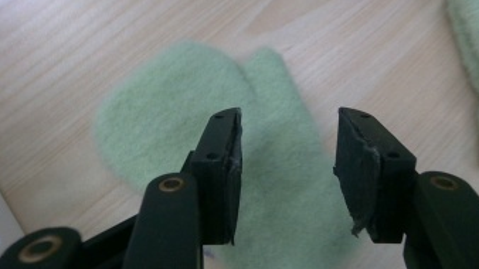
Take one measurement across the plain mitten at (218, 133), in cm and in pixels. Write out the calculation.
Physical size ≈ 13.3 cm
Edges: (142, 65), (352, 252)
Size in the image = √((352 - 142)² + (252 - 65)²) = 281 px
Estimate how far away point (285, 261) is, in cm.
12.2
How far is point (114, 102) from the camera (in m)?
0.147
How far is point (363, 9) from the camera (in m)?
0.167
